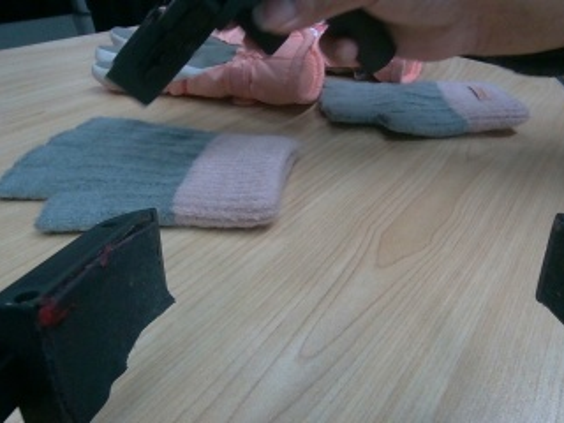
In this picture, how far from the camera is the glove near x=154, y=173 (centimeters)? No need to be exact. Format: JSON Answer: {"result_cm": 22}
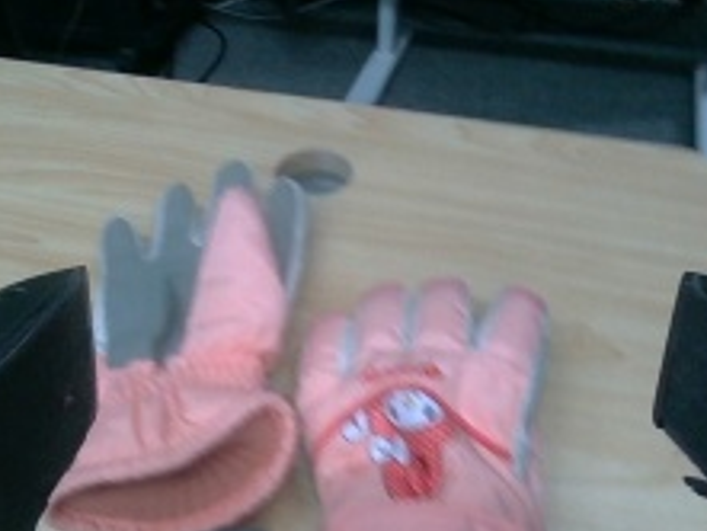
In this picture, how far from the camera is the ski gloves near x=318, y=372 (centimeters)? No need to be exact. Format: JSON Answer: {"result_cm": 30}
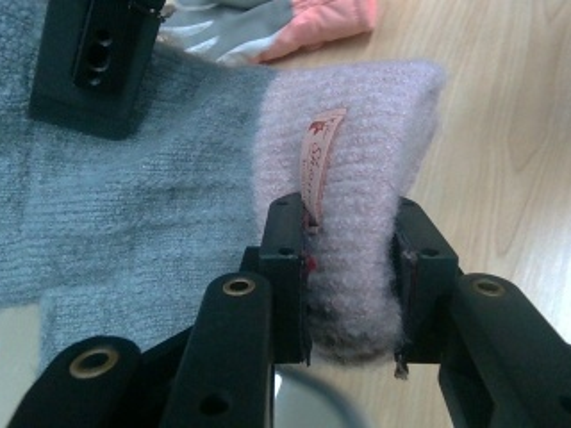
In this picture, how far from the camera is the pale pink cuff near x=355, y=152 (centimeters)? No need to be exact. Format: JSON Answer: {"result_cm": 9}
